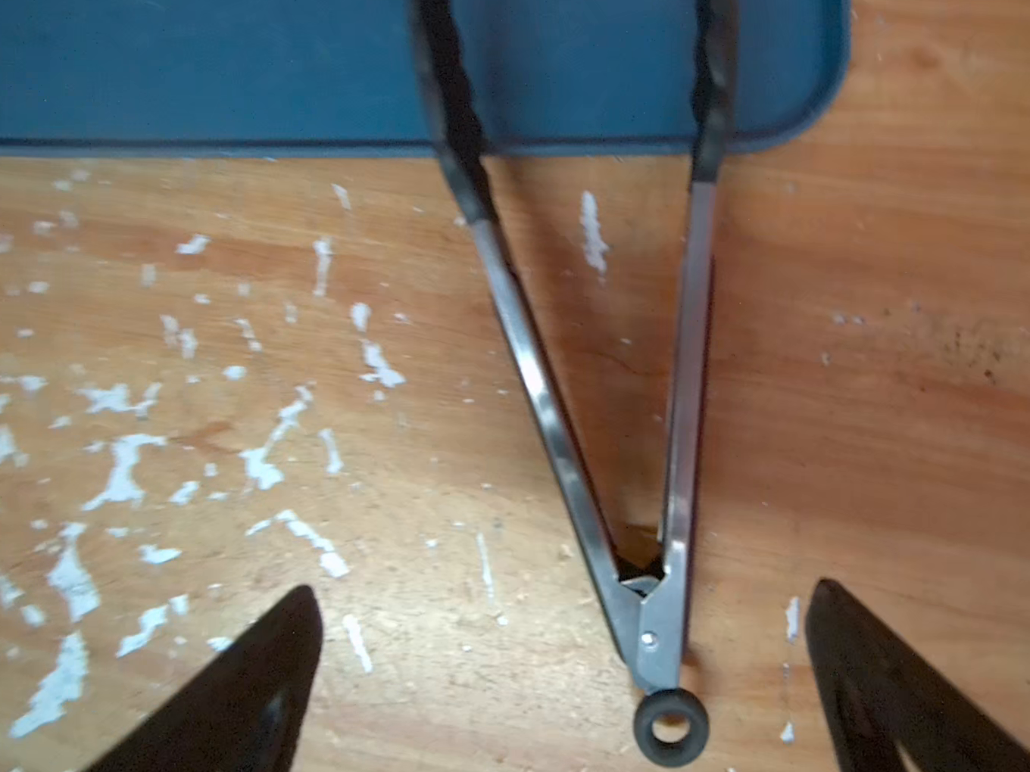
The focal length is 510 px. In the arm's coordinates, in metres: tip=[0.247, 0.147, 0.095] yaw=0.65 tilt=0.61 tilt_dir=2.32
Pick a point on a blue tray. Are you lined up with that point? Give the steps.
Blue tray: at (171, 20)
Spot straight below the gripper: (583, 528)
Gap right in the picture: about -0.167 m
Gap up in the picture: about 0.176 m
Picture right, in the arm's axes = (cos(yaw), sin(yaw)) = (cos(0.65), sin(0.65)) = (0.796, 0.605)
Picture up, in the arm's axes = (-sin(yaw), cos(yaw)) = (-0.605, 0.796)
Move = gap right * picture right + gap up * picture up = -0.167 * (0.796, 0.605) + 0.176 * (-0.605, 0.796) = (-0.239, 0.039) m
Target = tip + move = (0.247, 0.147) + (-0.239, 0.039) = (0.008, 0.186) m
Length of the move = sqrt((-0.239)^2 + 0.039^2) = 0.242 m
Lined up (within 0.02 m)? 0.242 >= 0.02, so no
